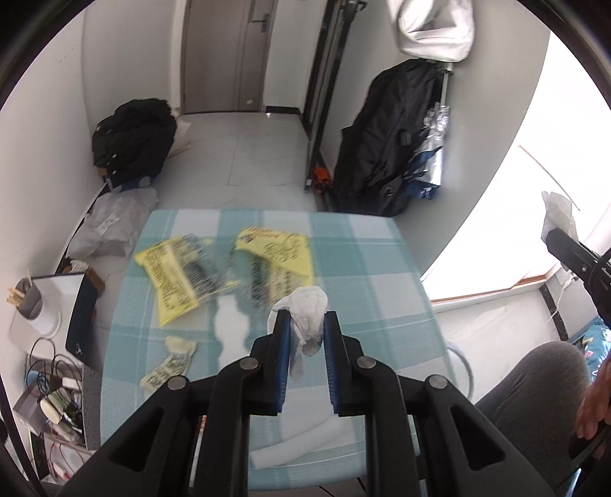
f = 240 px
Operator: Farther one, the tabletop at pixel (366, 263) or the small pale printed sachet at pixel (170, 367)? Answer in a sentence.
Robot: Of the tabletop at pixel (366, 263) and the small pale printed sachet at pixel (170, 367), the one farther from the camera is the tabletop.
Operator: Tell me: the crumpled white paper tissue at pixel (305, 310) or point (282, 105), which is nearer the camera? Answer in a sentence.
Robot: Comparing the crumpled white paper tissue at pixel (305, 310) with point (282, 105), the nearer to the camera is the crumpled white paper tissue at pixel (305, 310).
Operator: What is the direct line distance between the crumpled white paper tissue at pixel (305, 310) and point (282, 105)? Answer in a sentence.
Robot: From the crumpled white paper tissue at pixel (305, 310) to point (282, 105) it is 2484 millimetres.
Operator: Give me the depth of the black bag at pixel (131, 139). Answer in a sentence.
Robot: The distance from the camera to the black bag at pixel (131, 139) comes out to 681 millimetres.
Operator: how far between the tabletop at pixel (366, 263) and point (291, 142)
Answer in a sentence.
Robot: Measured point to point, the tabletop at pixel (366, 263) and point (291, 142) are 1523 millimetres apart.
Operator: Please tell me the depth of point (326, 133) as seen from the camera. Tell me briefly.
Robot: Point (326, 133) has a depth from the camera of 1181 millimetres.
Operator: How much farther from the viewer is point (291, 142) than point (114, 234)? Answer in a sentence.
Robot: Point (291, 142) sits deeper in the scene than point (114, 234), by 936 millimetres.
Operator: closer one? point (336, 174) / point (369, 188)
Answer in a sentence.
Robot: From the camera's viewpoint, the closer of point (336, 174) and point (369, 188) is point (369, 188).
